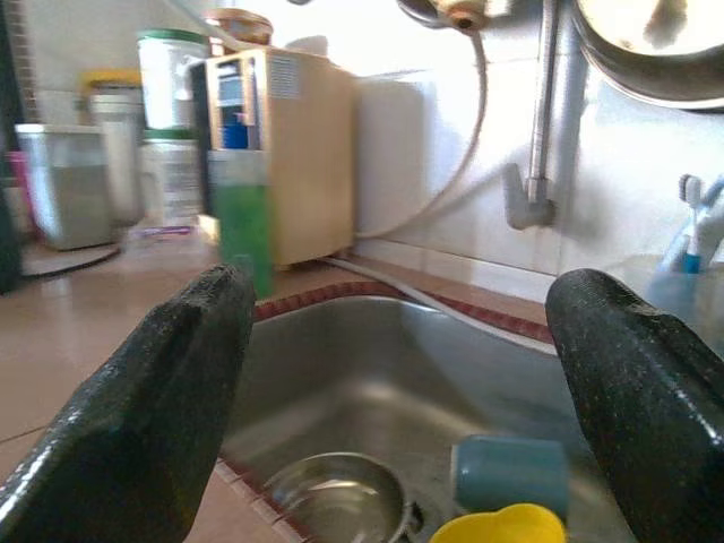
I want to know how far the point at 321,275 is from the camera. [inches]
25.3 in

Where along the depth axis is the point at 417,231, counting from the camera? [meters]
0.661 m

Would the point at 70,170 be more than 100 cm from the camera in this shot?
no

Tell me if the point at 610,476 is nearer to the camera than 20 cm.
yes

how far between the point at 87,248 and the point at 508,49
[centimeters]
73.0 cm

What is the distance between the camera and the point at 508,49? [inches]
20.7 in

